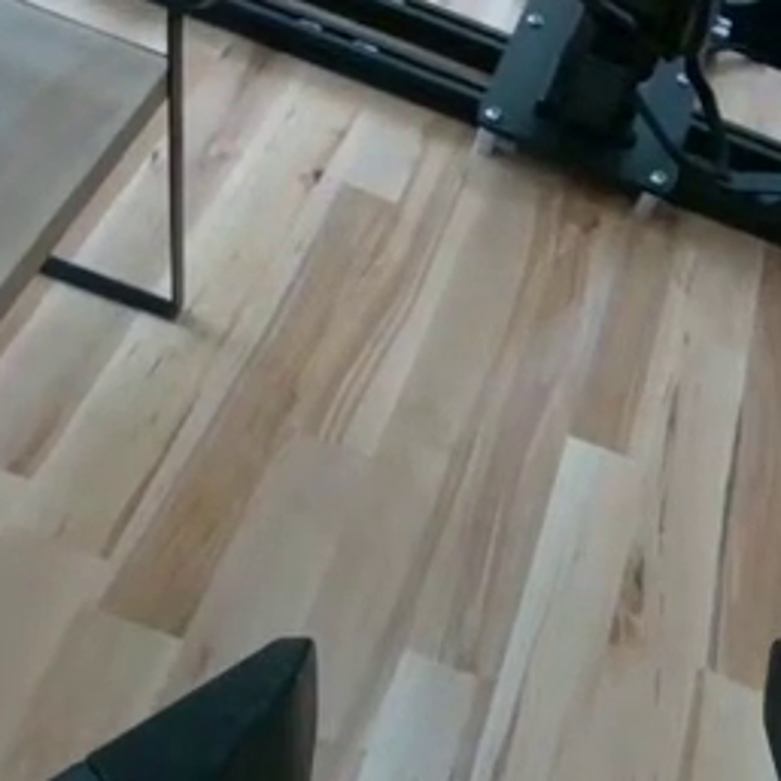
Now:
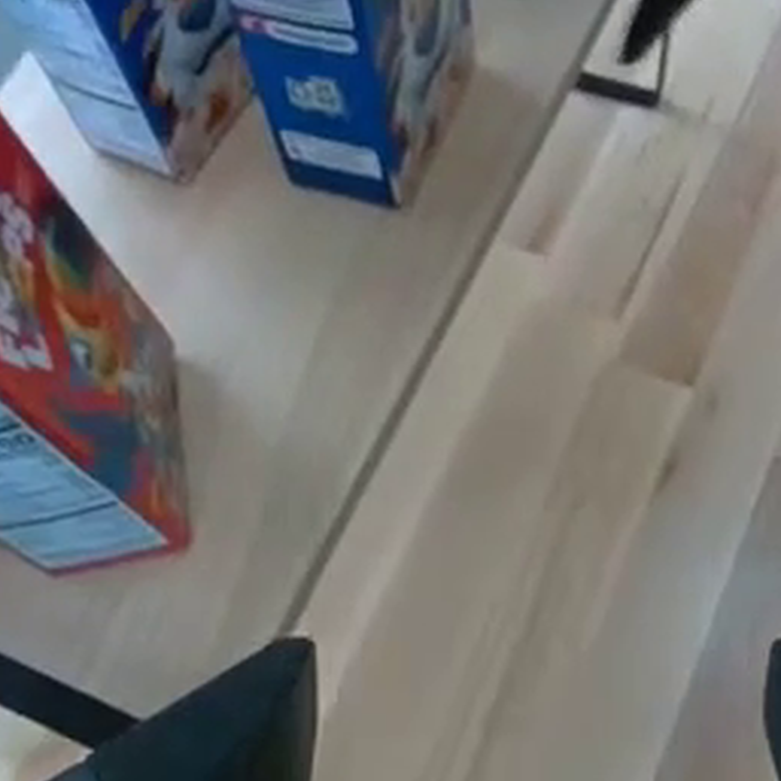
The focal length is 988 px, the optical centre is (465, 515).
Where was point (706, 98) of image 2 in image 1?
[230, 314]
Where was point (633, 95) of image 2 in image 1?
[148, 303]
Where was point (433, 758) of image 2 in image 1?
out of view
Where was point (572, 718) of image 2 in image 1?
out of view
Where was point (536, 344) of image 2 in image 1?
[3, 585]
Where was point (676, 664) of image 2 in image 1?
out of view
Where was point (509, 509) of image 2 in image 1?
out of view
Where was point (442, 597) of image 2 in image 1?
out of view
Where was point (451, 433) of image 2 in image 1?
out of view
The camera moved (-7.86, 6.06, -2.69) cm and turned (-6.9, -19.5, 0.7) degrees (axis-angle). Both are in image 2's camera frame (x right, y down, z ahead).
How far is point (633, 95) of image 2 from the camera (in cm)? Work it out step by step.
In image 1: (148, 303)
Lens distortion: small
Without the rotation = (148, 303) rotated by (6.9, 19.5, -0.7) degrees = (487, 189)
Shift in x = 487 - 633 = -146 px
Pixels from centre = 487 - 465 = 22 px
Depth = (focal length * move right - pixels from centre * move ahead) / shift = (988 * (-7.86) - 22 * (-2.69)) / (-146) = (-7765.68 - (-59.18)) / (-146) = -7706.5 / (-146) = 52.8 cm
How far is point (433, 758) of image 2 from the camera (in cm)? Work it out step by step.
In image 1: out of view, so can't triangulate
Estimated depth ~ 40.5 cm
